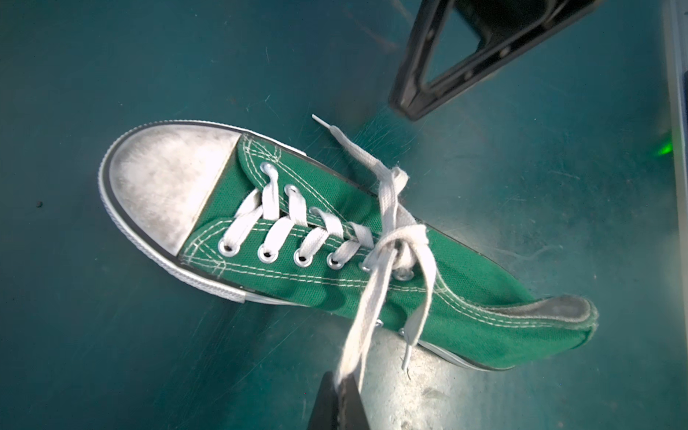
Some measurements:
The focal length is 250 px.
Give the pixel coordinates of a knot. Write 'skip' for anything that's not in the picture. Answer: (393, 243)
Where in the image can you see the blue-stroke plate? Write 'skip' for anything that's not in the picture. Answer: skip
